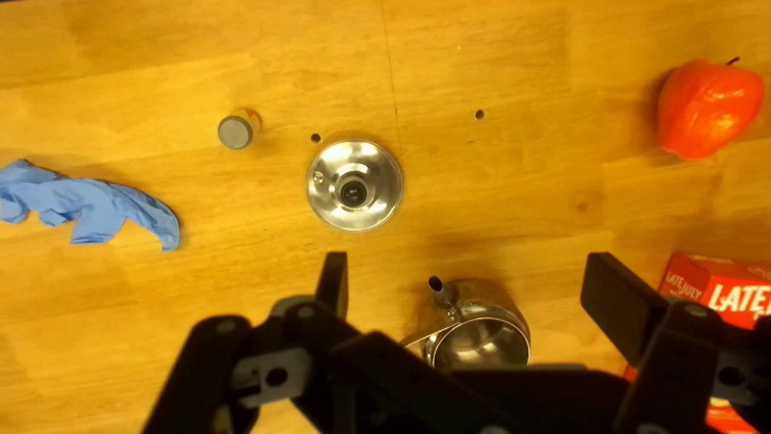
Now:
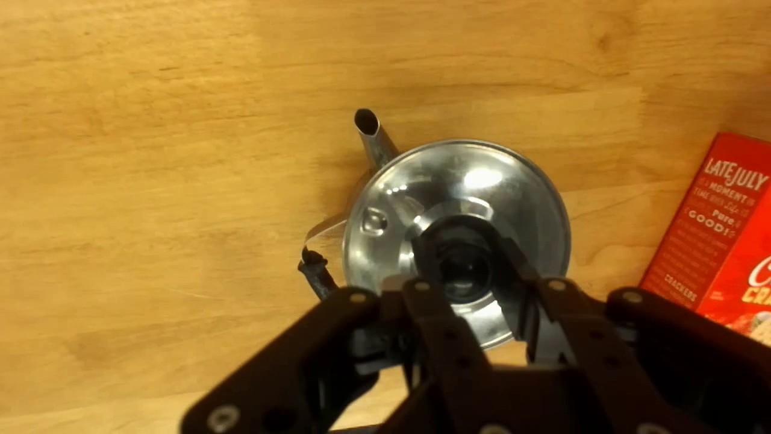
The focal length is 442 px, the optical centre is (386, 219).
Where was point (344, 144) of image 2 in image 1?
[414, 278]
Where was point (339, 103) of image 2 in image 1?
[411, 255]
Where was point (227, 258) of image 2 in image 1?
hidden
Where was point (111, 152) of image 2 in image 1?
[272, 292]
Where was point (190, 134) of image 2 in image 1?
hidden
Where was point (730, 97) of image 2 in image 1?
[677, 231]
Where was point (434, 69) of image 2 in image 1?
[472, 231]
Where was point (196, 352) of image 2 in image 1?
hidden
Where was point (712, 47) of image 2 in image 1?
[658, 203]
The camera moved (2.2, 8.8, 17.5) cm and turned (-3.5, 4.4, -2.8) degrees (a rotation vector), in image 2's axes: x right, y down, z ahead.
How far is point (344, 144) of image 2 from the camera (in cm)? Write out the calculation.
Match in image 1: (414, 278)
Lens distortion: small
Without the rotation = (414, 278) rotated by (3.5, -4.4, 2.8) degrees = (378, 251)
Disparity in y = 251 − 144 = 107 px
Pixels from centre = 251 − 219 = 32 px
Depth = (focal length × move down − pixels from centre × move ahead) / disparity = (442 × 8.8 − 32 × 17.5) / 107 = (3889.6 − 560) / 107 = 3329.6 / 107 = 31.1 cm
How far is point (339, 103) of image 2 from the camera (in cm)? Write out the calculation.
Match in image 1: (411, 255)
Lens distortion: small
Without the rotation = (411, 255) rotated by (3.5, -4.4, 2.8) degrees = (376, 228)
Disparity in y = 228 − 103 = 125 px
Pixels from centre = 228 − 219 = 9 px
Depth = (focal length × move down − pixels from centre × move ahead) / disparity = (442 × 8.8 − 9 × 17.5) / 125 = (3889.6 − 157.5) / 125 = 3732.1 / 125 = 29.9 cm
